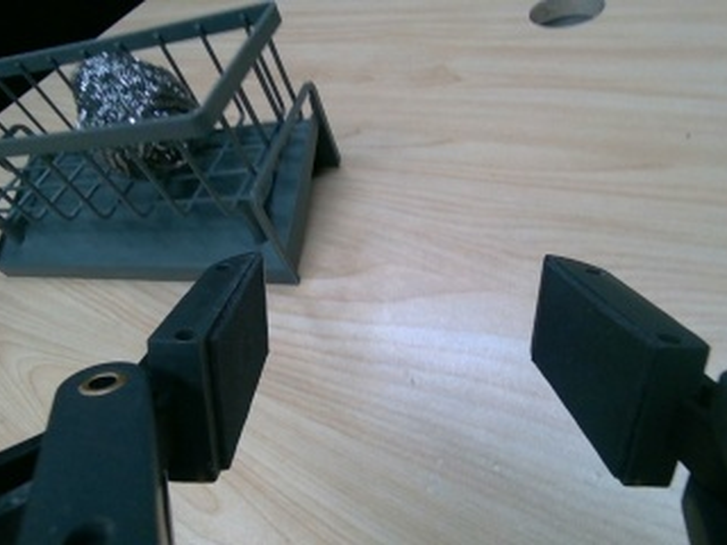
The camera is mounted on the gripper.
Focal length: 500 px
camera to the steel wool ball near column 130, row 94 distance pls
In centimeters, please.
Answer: 22.7 centimeters
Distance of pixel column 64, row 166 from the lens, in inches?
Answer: 13.1 inches
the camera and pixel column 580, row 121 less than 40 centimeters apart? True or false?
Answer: true
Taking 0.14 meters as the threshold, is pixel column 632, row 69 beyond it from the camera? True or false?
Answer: true
